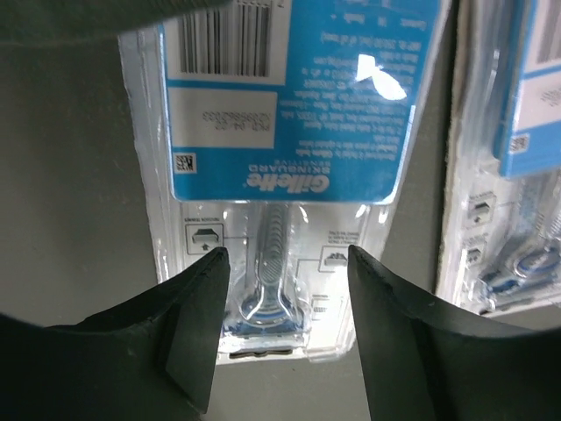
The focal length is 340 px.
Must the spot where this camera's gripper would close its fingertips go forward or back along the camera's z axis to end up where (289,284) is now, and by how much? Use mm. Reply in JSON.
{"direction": "forward", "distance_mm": 20}

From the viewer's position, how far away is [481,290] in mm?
192

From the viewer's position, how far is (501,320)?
218 mm

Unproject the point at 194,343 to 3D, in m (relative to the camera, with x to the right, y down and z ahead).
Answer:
(-0.025, 0.037, 0.095)

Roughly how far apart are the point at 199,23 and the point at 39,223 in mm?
103

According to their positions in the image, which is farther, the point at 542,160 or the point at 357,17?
the point at 542,160

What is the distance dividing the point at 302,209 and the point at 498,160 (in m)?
0.079

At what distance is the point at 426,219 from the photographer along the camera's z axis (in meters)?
0.163

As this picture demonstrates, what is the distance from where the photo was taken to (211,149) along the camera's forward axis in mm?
109

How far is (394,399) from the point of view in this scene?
0.081 metres

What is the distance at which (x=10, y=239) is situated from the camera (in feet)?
0.452

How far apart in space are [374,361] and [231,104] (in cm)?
8.7

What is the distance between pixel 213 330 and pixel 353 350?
0.405 ft

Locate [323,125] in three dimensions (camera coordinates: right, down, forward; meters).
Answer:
(0.012, -0.027, 0.111)

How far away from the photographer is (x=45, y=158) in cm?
12.2

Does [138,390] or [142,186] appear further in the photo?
[142,186]

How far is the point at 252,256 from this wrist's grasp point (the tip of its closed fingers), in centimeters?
1.9

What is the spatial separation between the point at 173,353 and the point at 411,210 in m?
0.121

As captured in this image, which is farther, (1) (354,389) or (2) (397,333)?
(1) (354,389)

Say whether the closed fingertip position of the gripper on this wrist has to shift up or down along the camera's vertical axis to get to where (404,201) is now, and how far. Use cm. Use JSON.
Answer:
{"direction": "up", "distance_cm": 2.4}

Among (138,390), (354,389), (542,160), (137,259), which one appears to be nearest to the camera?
(138,390)

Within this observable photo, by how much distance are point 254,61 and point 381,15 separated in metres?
0.039

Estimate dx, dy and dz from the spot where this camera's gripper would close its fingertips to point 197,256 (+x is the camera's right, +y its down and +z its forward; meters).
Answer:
(-0.040, 0.001, 0.006)

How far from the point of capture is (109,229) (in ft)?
0.464

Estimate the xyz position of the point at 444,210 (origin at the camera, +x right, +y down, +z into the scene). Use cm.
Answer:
(7.5, 0.0, 15.9)

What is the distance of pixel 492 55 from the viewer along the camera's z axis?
0.113 meters

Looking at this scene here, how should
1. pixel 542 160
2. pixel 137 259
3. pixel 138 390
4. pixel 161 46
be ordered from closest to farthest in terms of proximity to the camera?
pixel 138 390 < pixel 161 46 < pixel 542 160 < pixel 137 259
